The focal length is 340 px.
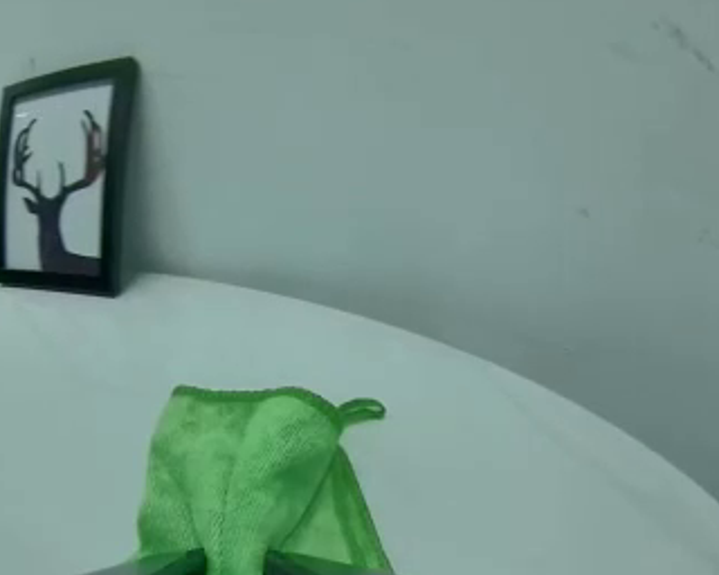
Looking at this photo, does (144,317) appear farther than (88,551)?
Yes

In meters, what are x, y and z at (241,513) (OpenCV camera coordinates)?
(-0.034, 0.071, 0.088)

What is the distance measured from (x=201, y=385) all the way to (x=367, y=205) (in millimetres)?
195

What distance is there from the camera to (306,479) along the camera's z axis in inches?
4.12

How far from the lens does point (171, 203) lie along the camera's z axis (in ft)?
0.921

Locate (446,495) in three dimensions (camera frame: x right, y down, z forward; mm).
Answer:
(48, 96, 151)

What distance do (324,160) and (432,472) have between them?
0.235 metres

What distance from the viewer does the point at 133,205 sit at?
0.906ft

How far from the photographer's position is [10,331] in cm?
17.0

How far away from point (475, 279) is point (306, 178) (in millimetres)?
164

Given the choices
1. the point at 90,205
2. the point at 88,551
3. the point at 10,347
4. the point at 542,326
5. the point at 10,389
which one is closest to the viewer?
the point at 88,551

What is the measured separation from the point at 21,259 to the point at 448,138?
1.262 ft

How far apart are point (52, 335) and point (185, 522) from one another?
196mm

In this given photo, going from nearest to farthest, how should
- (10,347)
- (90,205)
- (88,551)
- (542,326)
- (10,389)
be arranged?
(88,551), (10,389), (10,347), (90,205), (542,326)

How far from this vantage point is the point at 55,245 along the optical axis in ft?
0.761

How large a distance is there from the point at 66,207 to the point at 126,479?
0.256 m

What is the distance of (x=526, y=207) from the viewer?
0.976 feet

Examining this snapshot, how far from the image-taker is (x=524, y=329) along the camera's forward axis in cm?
33.2

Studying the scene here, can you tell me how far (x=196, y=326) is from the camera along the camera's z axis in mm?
229

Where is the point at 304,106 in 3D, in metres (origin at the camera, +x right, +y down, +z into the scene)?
(-0.035, -0.142, 0.267)

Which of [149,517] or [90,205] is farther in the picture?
[90,205]

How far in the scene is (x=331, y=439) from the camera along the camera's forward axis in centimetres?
11.5
